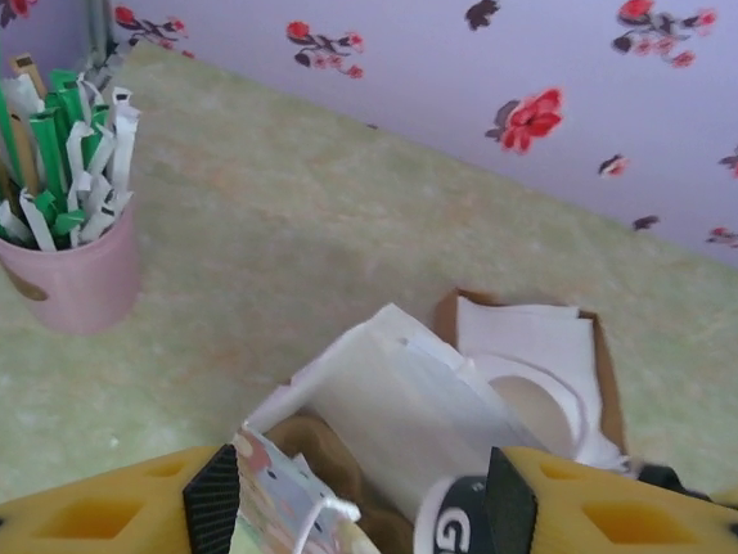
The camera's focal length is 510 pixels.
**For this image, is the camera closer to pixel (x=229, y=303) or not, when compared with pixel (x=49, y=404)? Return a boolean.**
False

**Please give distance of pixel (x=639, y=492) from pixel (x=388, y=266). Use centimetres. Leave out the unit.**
58.8

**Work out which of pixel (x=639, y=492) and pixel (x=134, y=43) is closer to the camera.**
pixel (x=639, y=492)

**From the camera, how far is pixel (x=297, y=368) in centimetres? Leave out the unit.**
54.9

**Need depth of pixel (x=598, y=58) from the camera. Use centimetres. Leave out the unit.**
63.8

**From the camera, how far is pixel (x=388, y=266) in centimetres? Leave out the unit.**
65.7

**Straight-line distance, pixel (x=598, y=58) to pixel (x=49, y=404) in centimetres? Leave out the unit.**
72.5

